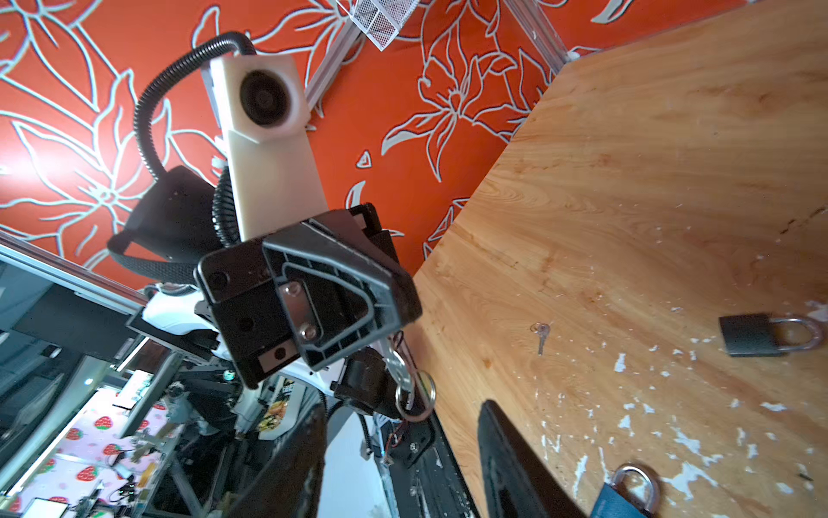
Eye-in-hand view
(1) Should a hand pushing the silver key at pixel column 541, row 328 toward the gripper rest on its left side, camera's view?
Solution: no
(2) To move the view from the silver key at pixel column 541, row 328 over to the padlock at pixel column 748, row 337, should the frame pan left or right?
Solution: right
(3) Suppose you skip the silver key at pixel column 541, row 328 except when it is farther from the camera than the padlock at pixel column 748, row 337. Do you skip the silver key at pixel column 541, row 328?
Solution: no
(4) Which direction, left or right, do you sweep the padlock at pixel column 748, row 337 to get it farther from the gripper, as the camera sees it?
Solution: right
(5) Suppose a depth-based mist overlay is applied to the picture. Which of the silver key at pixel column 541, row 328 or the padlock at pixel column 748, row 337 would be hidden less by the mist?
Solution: the padlock
